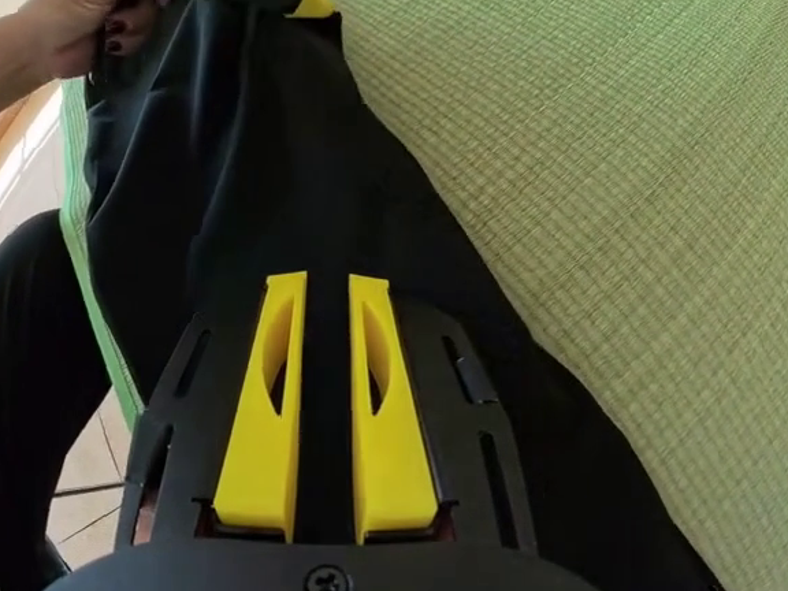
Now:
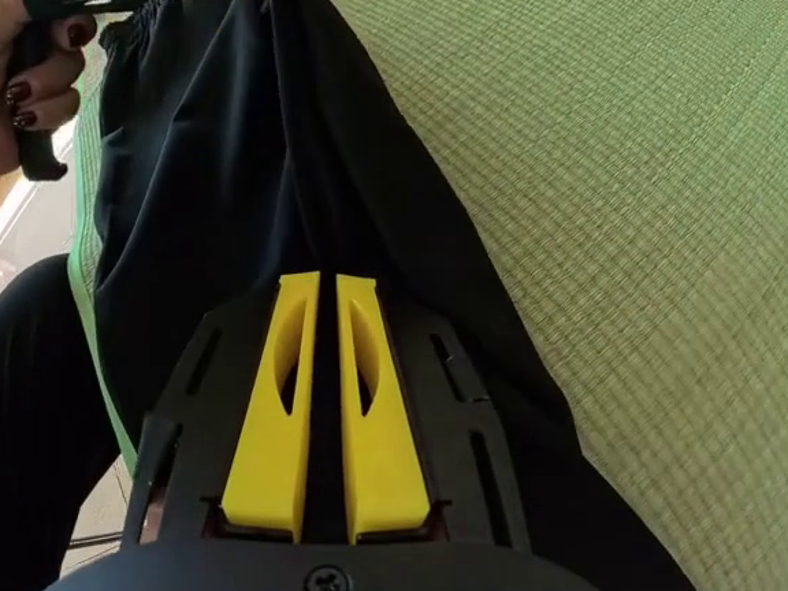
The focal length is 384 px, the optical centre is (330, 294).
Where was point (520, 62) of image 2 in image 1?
[435, 25]
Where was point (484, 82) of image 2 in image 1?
[403, 44]
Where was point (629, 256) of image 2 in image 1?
[516, 170]
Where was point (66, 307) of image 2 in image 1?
[59, 255]
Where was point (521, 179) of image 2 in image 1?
[426, 118]
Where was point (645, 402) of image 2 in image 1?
[531, 286]
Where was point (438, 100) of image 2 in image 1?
[364, 61]
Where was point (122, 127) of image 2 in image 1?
[104, 100]
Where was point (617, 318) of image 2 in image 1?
[504, 219]
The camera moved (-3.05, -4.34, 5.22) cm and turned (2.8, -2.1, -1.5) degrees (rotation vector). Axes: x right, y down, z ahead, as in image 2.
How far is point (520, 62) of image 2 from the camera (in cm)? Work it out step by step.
Same point in image 1: (435, 25)
Lens distortion: too large to triangulate
Depth ≈ 22.1 cm
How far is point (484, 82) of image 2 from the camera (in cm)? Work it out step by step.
Same point in image 1: (403, 44)
Lens distortion: too large to triangulate
Depth ≈ 22.8 cm
